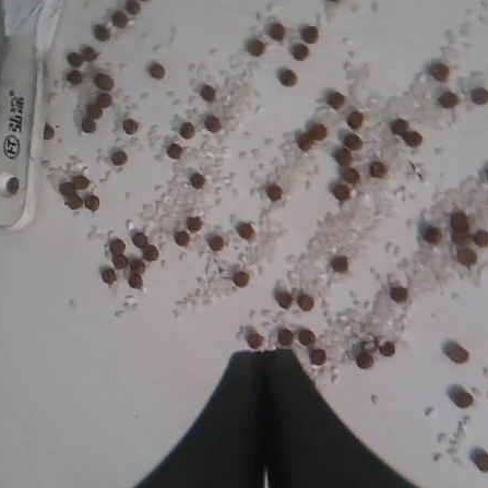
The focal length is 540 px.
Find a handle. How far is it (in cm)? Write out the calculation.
Location: (10, 202)
Endpoints: (7, 227), (28, 35)
Span in the image = sqrt((28 - 7)^2 + (227 - 35)^2) = 193 px
Real span: about 10.1 cm
Distance from the camera = focal length * real span / span in the image = 540 * 10.1 / 193 = 28.3 cm
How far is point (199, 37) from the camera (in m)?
0.273
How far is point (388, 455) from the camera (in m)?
0.253
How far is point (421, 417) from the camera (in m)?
0.249
